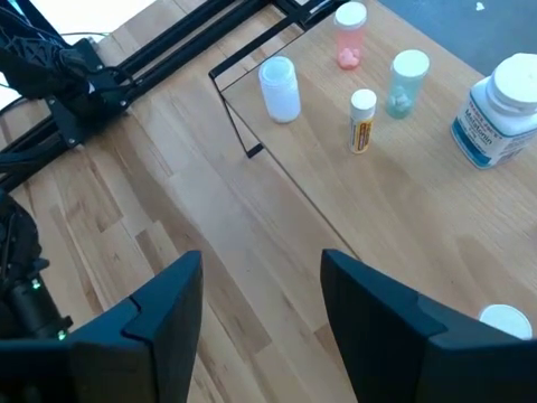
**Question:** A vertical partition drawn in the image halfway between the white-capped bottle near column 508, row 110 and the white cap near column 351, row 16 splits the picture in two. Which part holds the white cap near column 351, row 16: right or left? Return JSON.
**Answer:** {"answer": "left"}

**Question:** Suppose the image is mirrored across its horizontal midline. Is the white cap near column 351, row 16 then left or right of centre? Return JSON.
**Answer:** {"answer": "right"}

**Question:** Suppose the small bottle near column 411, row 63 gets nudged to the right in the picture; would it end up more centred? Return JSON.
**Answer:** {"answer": "no"}

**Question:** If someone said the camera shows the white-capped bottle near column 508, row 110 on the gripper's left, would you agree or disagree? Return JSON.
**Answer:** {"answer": "disagree"}

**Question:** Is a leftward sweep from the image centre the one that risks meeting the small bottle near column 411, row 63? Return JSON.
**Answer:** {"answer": "no"}

